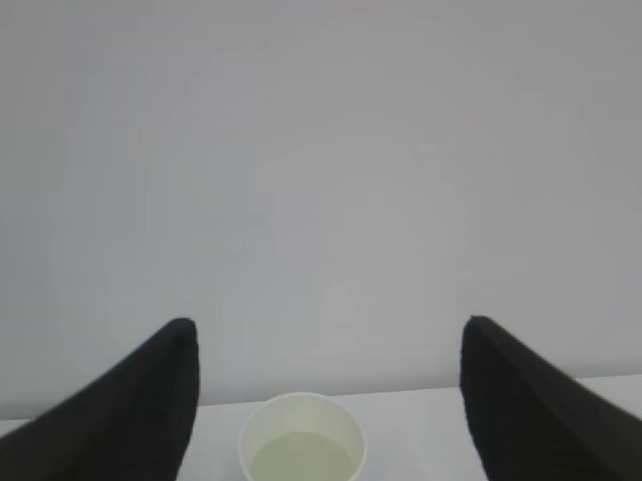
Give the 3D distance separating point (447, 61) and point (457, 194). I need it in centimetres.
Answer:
12.0
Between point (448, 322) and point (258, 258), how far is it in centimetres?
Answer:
21.8
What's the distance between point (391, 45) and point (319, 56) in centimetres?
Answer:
5.8
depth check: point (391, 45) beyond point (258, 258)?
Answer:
No
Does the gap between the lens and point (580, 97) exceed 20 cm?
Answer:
Yes
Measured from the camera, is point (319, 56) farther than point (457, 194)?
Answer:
No
